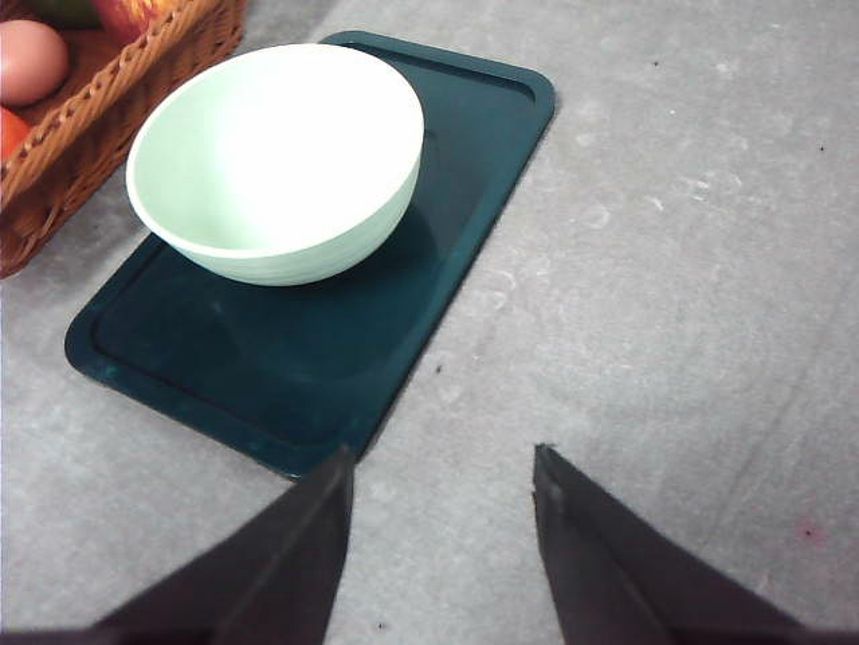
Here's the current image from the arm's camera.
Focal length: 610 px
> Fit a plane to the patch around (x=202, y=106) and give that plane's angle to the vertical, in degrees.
about 24°
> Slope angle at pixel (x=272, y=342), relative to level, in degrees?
about 1°
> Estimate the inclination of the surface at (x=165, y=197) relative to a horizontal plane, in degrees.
about 66°
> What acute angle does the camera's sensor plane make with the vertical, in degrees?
about 59°
